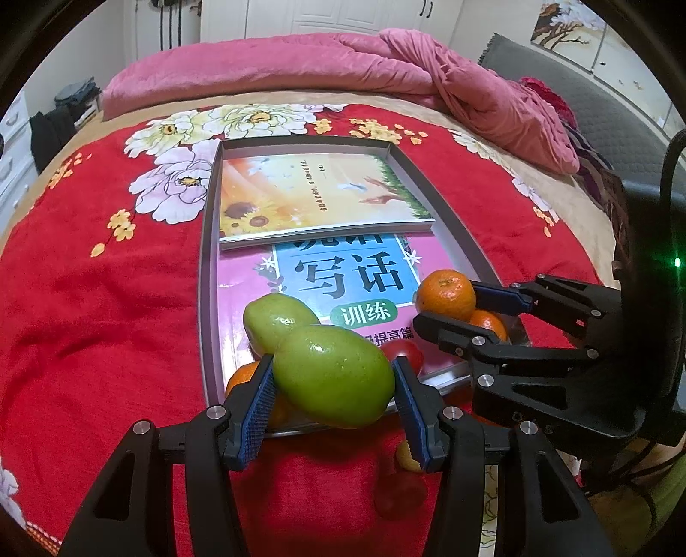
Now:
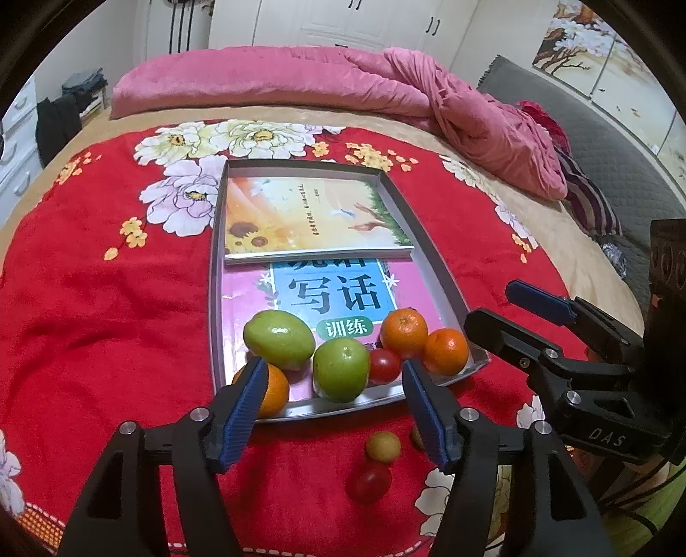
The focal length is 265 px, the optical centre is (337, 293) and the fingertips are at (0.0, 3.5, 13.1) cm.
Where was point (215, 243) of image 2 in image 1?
[207, 226]
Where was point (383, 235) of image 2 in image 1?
[399, 208]
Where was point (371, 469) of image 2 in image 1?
[402, 480]
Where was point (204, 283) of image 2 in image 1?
[196, 273]
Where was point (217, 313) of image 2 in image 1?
[211, 305]
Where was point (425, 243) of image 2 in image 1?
[447, 215]
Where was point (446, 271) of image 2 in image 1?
[474, 245]
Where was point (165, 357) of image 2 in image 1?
[156, 360]
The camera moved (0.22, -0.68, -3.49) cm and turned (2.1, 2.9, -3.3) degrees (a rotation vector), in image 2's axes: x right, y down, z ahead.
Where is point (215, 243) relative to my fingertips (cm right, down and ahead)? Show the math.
Same point in image 1: (207, 226)
Lens distortion: large, but it mostly cancels out here
Corrected for the turn = (207, 226) rotated by (-2.1, -2.9, 3.3) degrees = (195, 227)
Parallax in x = 195 - 215 = -20 px
Pixels from centre = 195 - 337 = -142 px
Depth = (focal length × move right - pixels from centre × move ahead) / parallax = (265 × 0.22 - (-142) × (-3.49)) / (-20) = (58.3 - 495.58) / (-20) = -437.28 / (-20) = 21.9 cm
Right of the camera ≈ -11.1 cm
Down from the camera ≈ -4.5 cm
From the fingertips = (right, down, depth) - fingertips = (-11.1, -4.5, 21.9) - (0.0, 3.5, 13.1) = (-11.1, -8.0, 8.8) cm
Between the fingers? no
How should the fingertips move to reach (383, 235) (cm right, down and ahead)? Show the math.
Same point in image 1: (399, 208)
Lens distortion: too large to triangulate
Depth by eye ≈ 29.2 cm
Right of the camera ≈ 5.1 cm
Down from the camera ≈ -6.6 cm
From the fingertips = (right, down, depth) - fingertips = (5.1, -6.6, 29.2) - (0.0, 3.5, 13.1) = (5.1, -10.1, 16.1) cm
Between the fingers? no
